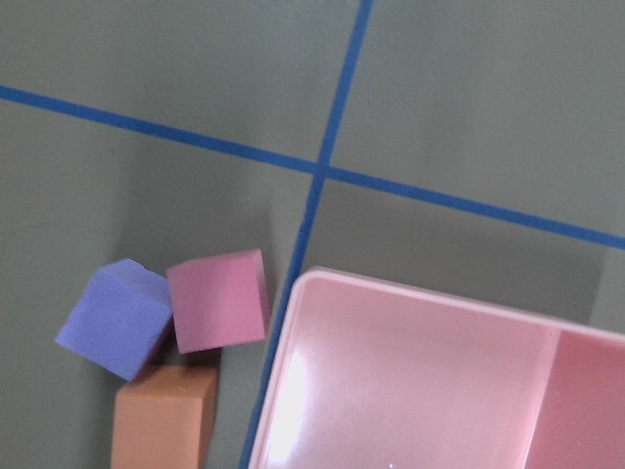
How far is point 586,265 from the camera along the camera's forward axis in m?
0.384

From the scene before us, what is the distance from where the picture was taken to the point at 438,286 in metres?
0.379

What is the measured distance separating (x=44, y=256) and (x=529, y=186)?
15.85 inches

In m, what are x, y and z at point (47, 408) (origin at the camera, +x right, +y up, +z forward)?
(-0.219, -0.145, 0.370)

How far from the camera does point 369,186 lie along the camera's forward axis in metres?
0.371

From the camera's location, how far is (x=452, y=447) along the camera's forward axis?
38.5 cm

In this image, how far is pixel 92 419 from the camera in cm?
37.2

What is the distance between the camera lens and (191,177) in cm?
36.4

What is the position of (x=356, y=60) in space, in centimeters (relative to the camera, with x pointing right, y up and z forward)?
(3.6, 14.0, 36.5)

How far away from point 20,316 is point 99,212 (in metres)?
0.106

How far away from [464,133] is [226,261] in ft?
0.722

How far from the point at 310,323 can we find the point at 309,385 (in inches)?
2.05

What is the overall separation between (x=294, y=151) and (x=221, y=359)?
0.595ft

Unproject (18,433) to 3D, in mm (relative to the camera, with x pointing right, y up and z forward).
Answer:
(-244, -166, 370)

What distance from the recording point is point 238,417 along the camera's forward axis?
0.377 metres

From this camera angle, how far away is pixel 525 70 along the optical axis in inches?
14.63

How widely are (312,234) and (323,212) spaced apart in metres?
0.021

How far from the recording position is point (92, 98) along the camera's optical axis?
0.357m
